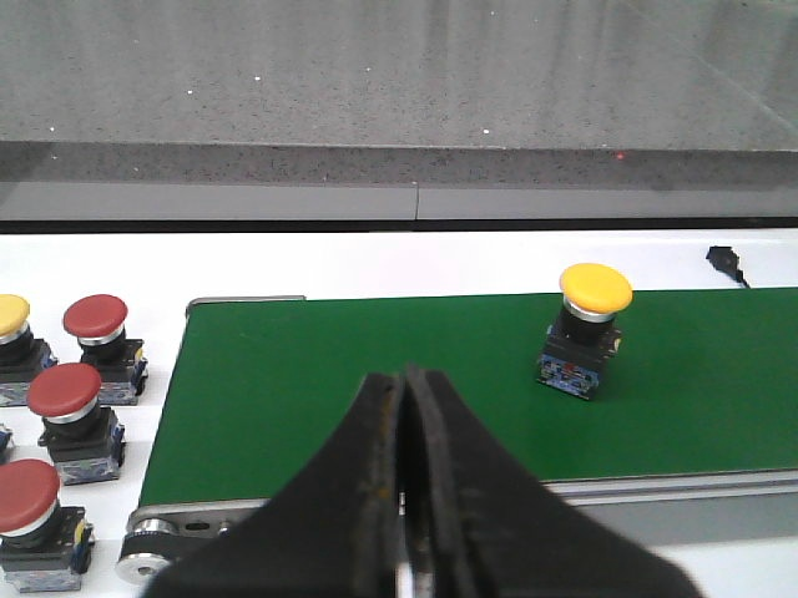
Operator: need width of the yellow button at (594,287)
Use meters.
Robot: 0.037
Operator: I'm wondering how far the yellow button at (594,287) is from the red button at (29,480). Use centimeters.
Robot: 30.0
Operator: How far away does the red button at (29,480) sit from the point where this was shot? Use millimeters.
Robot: 299
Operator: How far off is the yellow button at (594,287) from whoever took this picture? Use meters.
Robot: 0.328
